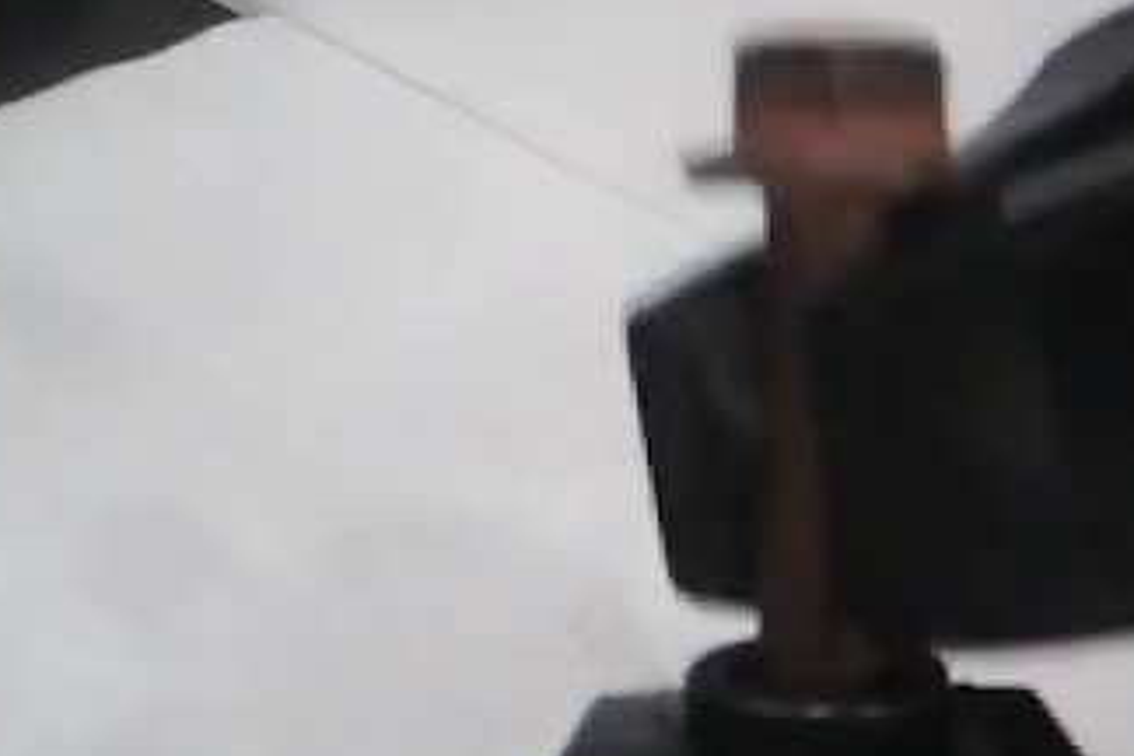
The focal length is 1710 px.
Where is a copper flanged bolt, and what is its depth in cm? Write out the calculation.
Location: (841, 110)
Opposite edges: (759, 594), (842, 30)
Apparent size = sqrt((842 - 759)^2 + (594 - 30)^2) = 570 px
Real size ≈ 3.8 cm
Depth = focal length * real size / apparent size = 1710 * 3.8 / 570 = 11.4 cm
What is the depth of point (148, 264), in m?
0.605
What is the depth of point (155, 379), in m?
0.557
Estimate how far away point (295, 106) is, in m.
0.730
